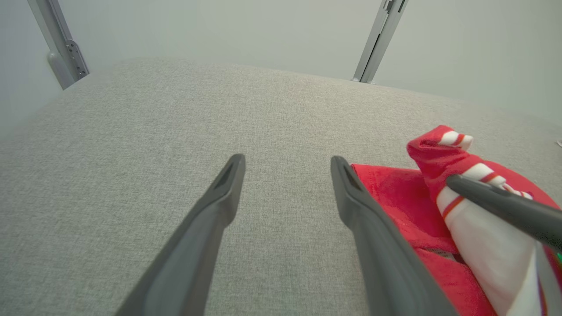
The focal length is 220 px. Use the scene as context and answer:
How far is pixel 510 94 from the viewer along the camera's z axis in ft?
2.643

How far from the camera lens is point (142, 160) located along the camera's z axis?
201 millimetres

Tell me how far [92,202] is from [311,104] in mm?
270

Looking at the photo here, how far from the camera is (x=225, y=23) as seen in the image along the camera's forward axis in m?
0.663

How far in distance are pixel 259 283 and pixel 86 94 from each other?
330 millimetres

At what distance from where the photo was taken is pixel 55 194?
0.167m

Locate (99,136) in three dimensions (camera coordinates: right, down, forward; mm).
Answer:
(-192, -15, 219)

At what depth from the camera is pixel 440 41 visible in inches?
27.11

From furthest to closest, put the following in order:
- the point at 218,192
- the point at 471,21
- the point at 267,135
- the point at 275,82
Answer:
the point at 471,21
the point at 275,82
the point at 267,135
the point at 218,192

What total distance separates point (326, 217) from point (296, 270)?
0.052 meters

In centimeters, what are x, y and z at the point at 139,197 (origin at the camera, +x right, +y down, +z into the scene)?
(-11.8, 3.9, 17.4)

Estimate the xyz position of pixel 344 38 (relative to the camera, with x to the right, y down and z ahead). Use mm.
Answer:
(210, -367, 696)

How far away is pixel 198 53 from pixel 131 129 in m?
0.593

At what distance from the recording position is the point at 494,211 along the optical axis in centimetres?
12.5

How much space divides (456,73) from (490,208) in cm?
87.4

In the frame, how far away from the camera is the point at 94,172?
0.185m

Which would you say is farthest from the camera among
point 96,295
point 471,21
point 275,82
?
point 471,21

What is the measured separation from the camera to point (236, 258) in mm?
154

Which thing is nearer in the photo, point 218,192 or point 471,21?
point 218,192

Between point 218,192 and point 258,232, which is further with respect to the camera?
point 258,232

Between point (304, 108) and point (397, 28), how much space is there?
0.597 metres

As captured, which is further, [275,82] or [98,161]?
[275,82]

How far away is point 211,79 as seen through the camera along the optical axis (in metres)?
0.335
